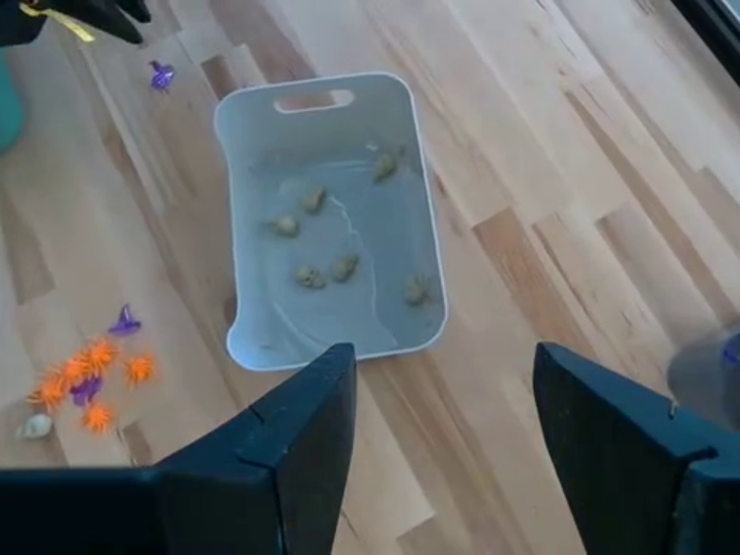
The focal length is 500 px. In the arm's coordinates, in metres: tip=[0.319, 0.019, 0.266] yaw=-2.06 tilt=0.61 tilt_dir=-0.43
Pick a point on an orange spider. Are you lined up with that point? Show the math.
Orange spider: pixel (96, 418)
Spot straight below the gripper: (435, 393)
Gap right in the image ≈ -0.255 m
Gap up in the image ≈ -0.021 m
Image right, in the arm's axes = (cos(yaw), sin(yaw)) = (cos(-2.06), sin(-2.06)) = (-0.470, -0.883)
Image up, in the arm's axes = (-sin(yaw), cos(yaw)) = (0.883, -0.470)
Move = gap right · image right + gap up · image up = -0.255 · (-0.470, -0.883) + (-0.021) · (0.883, -0.470) = (0.101, 0.235) m
Target = tip + move = (0.319, 0.019) + (0.101, 0.235) = (0.420, 0.254) m
Length of the move = √(0.101² + 0.235²) = 0.256 m
Lined up (within 0.02 m)? 0.256 ≥ 0.02, so no
